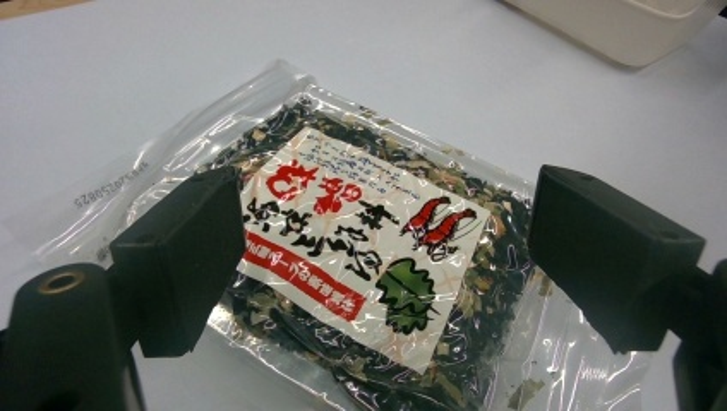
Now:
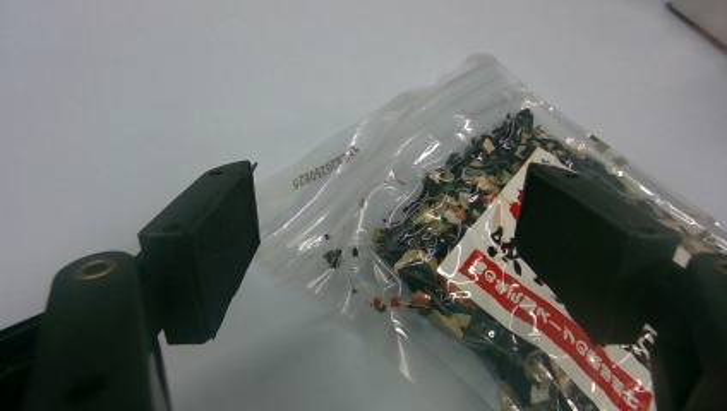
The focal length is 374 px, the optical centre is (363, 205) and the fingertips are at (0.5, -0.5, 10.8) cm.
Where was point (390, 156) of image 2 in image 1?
[166, 163]
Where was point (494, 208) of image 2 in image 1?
[251, 183]
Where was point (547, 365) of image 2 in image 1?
[272, 295]
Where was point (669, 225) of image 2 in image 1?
[418, 164]
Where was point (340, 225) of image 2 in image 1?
[113, 226]
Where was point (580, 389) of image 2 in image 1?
[300, 306]
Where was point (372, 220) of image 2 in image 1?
[141, 216]
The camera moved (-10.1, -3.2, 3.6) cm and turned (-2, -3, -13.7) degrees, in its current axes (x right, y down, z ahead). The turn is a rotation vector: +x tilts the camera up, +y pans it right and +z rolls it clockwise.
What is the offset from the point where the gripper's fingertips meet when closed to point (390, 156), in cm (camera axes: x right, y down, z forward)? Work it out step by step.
Same point in image 1: (166, 163)
Lens distortion: small
With the camera's turn undone = (166, 163) rotated by (2, 3, 13.7) degrees = (206, 109)
Parallax in x = 206 - 390 = -184 px
Pixels from centre = 206 - 363 = -157 px
Depth = (focal length * move right - pixels from centre * move ahead) / parallax = (374 * (-10.1) - (-157) * 3.6) / (-184) = (-3777.4 - (-565.2)) / (-184) = -3212.2 / (-184) = 17.5 cm
Right of the camera = (x - centre x) * depth / focal length = (390 - 363) * 17.5 / 374 = 1.3 cm
Down from the camera = (y - centre y) * depth / focal length = (156 - 205) * 17.5 / 374 = -2.3 cm
From the fingertips = (right, down, depth) - fingertips = (1.3, -2.3, 17.5) - (0.5, -0.5, 10.8) = (0.8, -1.8, 6.7) cm
Between the fingers? no
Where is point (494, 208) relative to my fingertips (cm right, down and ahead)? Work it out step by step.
Same point in image 1: (251, 183)
Lens distortion: small
With the camera's turn undone = (251, 183) rotated by (2, 3, 13.7) degrees = (281, 147)
Parallax in x = 281 - 494 = -213 px
Pixels from centre = 281 - 363 = -82 px
Depth = (focal length * move right - pixels from centre * move ahead) / parallax = (374 * (-10.1) - (-82) * 3.6) / (-213) = (-3777.4 - (-295.2)) / (-213) = -3482.2 / (-213) = 16.3 cm
Right of the camera = (x - centre x) * depth / focal length = (494 - 363) * 16.3 / 374 = 5.7 cm
Down from the camera = (y - centre y) * depth / focal length = (208 - 205) * 16.3 / 374 = 0.1 cm
From the fingertips = (right, down, depth) - fingertips = (5.7, 0.1, 16.3) - (0.5, -0.5, 10.8) = (5.2, 0.6, 5.5) cm
Between the fingers? no
